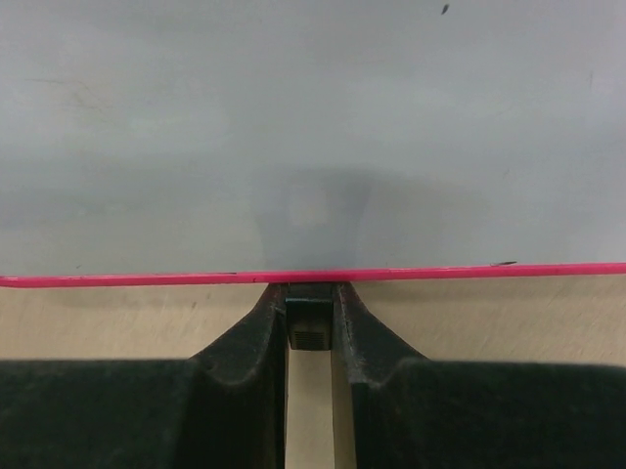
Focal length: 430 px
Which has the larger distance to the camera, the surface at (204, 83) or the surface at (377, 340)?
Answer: the surface at (204, 83)
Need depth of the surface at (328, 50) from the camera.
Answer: 149 mm
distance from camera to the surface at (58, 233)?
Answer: 156 mm
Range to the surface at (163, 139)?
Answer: 156 mm
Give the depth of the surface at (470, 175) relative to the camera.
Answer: 155 mm
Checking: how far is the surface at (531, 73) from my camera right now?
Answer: 148 mm
